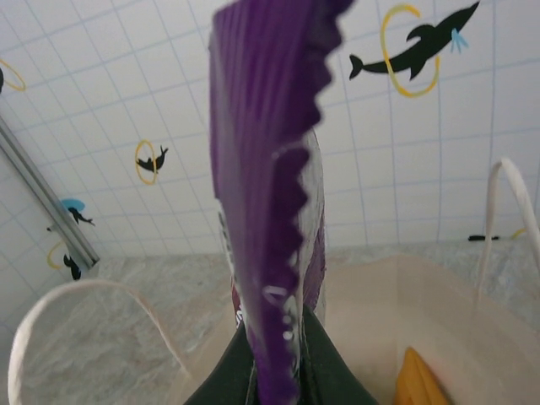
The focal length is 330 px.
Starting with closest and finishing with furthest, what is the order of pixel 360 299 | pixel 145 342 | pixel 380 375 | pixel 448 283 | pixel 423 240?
pixel 448 283 < pixel 360 299 < pixel 380 375 < pixel 145 342 < pixel 423 240

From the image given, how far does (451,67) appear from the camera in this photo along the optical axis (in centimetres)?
46.5

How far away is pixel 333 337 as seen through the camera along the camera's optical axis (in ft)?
0.934

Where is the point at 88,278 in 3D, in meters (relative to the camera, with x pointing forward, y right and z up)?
(0.834, -0.471, -0.193)

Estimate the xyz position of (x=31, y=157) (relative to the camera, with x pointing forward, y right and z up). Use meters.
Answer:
(0.786, -0.581, 0.110)

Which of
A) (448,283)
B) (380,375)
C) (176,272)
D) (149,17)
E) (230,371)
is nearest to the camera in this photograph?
(230,371)

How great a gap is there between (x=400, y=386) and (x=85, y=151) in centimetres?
74.8

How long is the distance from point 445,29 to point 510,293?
0.382 meters

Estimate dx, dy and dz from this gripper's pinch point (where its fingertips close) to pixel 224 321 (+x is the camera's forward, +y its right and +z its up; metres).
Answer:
(0.136, -0.037, -0.049)

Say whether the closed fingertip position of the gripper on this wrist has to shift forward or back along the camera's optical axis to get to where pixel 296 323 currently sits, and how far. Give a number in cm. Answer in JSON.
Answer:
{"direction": "back", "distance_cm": 1.7}

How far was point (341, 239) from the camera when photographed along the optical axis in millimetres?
682

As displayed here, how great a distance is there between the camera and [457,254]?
0.561 metres

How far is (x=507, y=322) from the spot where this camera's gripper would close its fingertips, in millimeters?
158

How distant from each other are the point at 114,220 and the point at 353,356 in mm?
721

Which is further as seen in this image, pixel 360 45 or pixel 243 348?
pixel 360 45

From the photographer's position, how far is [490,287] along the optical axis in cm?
48.8

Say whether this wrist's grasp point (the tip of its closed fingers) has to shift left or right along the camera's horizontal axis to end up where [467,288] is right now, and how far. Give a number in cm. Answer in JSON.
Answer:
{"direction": "right", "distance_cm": 12.0}

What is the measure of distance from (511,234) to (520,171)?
12.4cm

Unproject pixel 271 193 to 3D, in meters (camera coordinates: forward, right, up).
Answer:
(0.081, 0.000, 0.002)

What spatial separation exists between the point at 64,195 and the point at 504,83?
94.4cm

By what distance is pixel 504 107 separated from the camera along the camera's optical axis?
18.72 inches

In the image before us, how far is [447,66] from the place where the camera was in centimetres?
46.6

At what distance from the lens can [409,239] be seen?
63.9 cm

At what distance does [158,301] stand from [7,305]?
1.216 ft

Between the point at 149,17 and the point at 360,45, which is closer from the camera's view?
the point at 360,45

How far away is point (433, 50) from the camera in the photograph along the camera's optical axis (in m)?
0.461

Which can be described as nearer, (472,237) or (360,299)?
(360,299)
